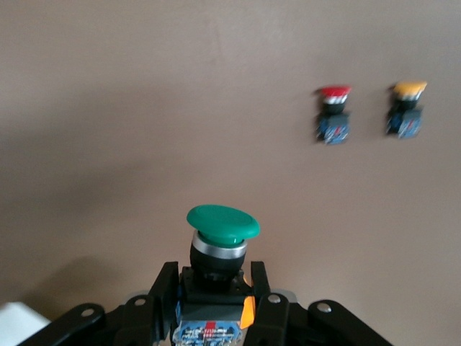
Q: If you widened the canvas to add room next to the yellow-capped button at (408,108) on the side away from the green-capped button at (222,223), which edge would you extend, left or right?
A: right
Q: A point one quarter of the way from the red-capped button at (333,116) toward the green-capped button at (222,223) lies on which side of the red-capped button at (333,116), right or left?
A: left
Q: Measuring horizontal pixel position from the image's left edge, is the yellow-capped button at (408,108) nearer to that edge than the red-capped button at (333,116)?
A: no
Q: Would an on-camera flash light the yellow-capped button at (408,108) less strongly than the green-capped button at (222,223)?
A: yes
Q: Is it true that the yellow-capped button at (408,108) is closer to the camera than the green-capped button at (222,223)?
A: no
